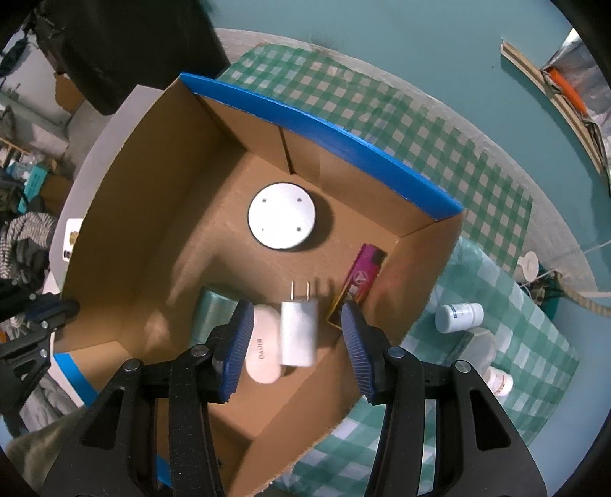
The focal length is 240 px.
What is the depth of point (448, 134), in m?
0.53
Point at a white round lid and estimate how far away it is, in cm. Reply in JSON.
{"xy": [283, 211], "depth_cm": 19.5}
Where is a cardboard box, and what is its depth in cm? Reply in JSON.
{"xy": [164, 230], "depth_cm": 23.4}
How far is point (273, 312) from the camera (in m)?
0.19
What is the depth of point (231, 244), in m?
0.23
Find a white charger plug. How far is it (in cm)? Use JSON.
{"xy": [298, 314], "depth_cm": 16.7}
